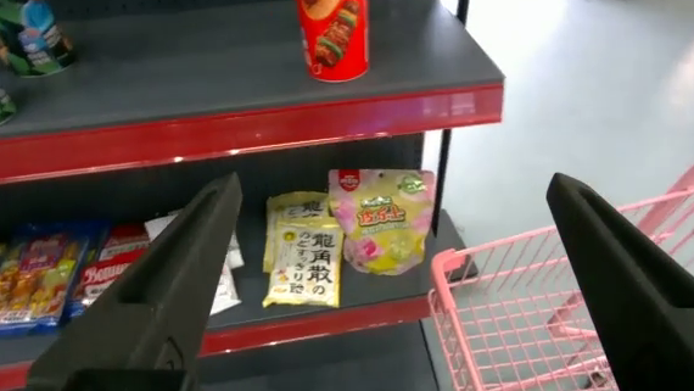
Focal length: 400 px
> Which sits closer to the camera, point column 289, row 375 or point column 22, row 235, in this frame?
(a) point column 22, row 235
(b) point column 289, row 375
(a)
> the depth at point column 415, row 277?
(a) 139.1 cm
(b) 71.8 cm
(b)
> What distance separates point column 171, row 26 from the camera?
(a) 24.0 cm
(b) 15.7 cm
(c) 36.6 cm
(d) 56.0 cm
(d)
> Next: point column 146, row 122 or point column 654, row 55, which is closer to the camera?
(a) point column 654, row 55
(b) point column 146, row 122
(b)
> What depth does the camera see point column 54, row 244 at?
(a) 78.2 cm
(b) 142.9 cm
(a)
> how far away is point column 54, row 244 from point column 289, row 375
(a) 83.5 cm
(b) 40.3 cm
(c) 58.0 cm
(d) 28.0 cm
(c)
